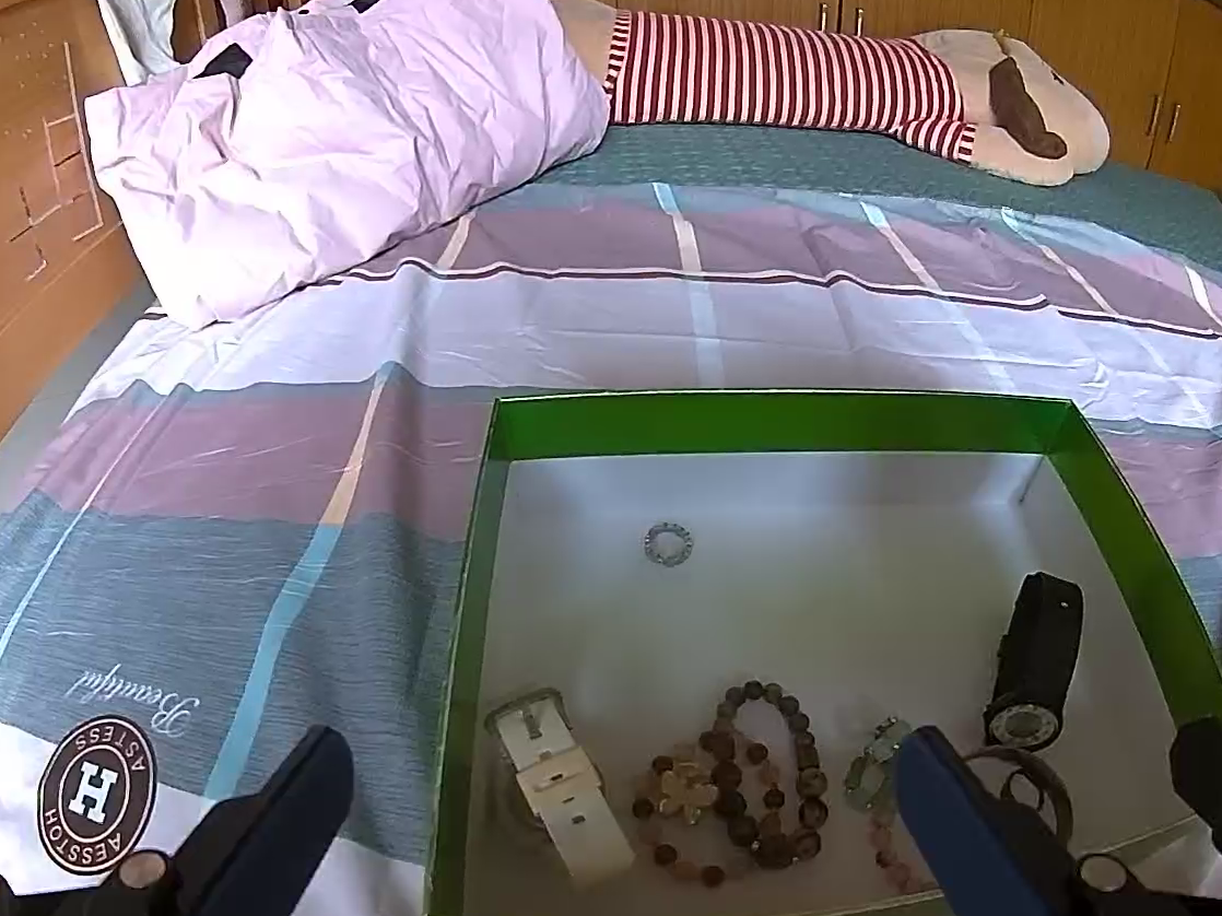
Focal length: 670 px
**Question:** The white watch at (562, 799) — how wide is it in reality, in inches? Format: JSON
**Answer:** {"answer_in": 0.9}

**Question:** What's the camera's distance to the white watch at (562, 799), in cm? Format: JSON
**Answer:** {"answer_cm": 17.8}

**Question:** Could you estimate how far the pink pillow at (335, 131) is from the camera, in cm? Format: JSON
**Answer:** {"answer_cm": 45.9}

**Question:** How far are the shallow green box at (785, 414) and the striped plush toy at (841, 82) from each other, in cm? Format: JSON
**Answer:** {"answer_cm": 78.7}

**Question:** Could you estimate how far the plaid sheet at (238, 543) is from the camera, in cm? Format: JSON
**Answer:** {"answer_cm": 31.7}

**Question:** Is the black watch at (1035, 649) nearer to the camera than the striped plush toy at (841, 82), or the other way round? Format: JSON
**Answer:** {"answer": "black watch"}

